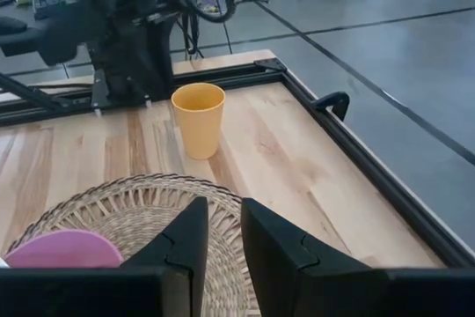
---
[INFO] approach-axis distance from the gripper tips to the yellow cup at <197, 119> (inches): 12
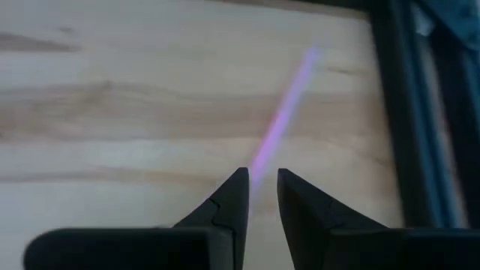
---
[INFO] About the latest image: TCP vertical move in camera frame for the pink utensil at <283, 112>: up
